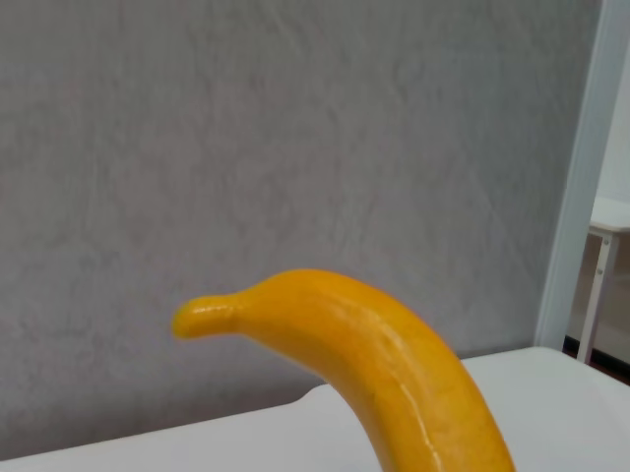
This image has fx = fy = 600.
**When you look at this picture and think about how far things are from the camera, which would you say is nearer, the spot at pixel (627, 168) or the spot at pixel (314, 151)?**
spot at pixel (314, 151)

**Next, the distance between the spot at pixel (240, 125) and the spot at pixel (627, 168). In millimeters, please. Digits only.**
1237

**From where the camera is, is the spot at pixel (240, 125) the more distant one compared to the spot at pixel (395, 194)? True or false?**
false

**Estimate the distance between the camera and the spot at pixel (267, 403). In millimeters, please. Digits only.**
666

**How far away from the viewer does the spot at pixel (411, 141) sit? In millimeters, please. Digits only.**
635

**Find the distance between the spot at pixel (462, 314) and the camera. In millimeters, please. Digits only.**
746

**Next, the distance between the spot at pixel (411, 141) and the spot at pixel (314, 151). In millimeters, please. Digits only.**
113

